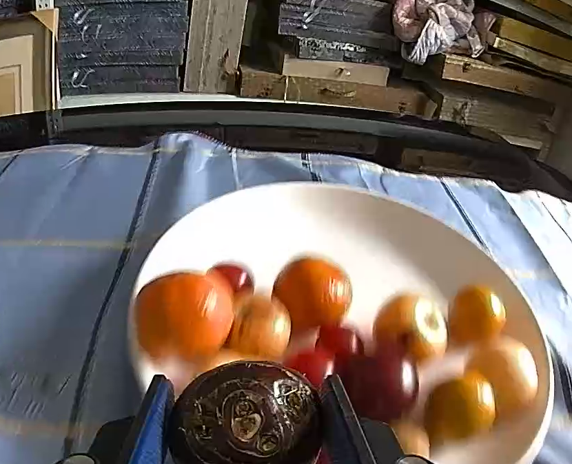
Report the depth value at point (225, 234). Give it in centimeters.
28.9 cm.
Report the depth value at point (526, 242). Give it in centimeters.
39.8 cm.
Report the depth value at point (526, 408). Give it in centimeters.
20.0 cm.
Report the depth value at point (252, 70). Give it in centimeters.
124.5 cm.
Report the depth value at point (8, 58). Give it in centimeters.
93.1 cm.
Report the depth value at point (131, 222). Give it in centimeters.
32.9 cm.
